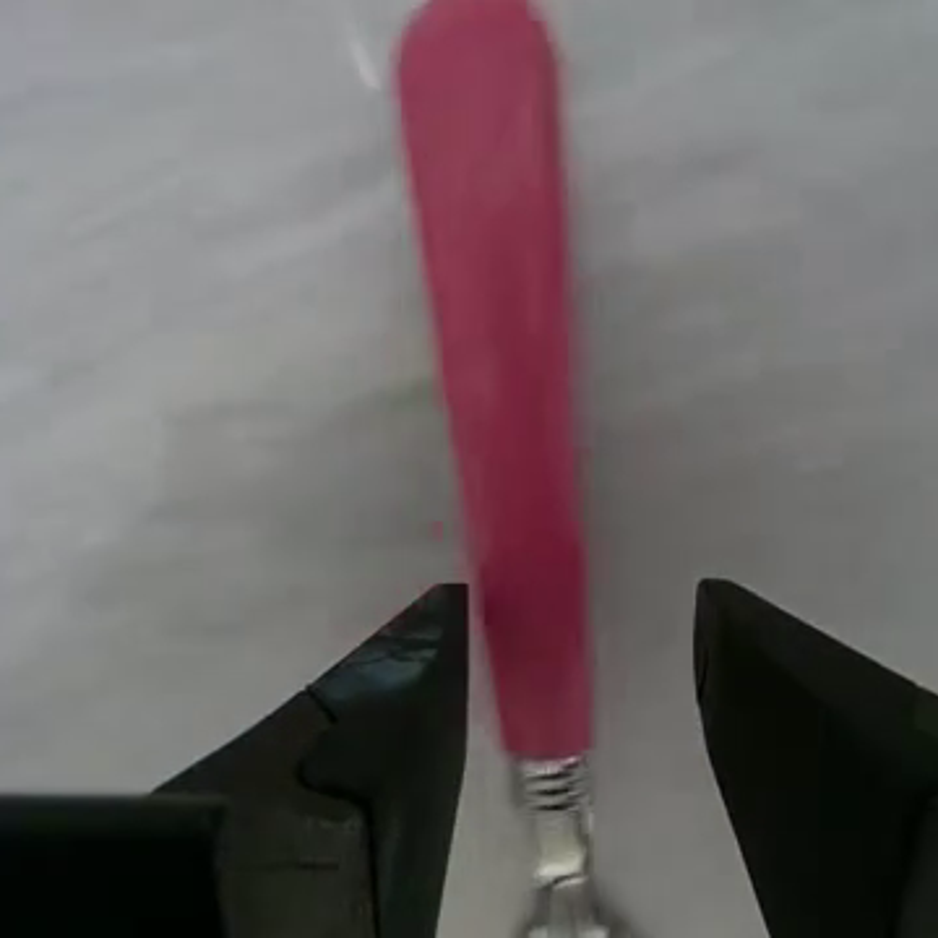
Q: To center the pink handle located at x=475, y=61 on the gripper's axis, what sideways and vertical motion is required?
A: Left by 0.5 in / up by 2.7 in
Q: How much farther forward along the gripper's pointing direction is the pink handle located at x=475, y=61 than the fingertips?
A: 0.6 in
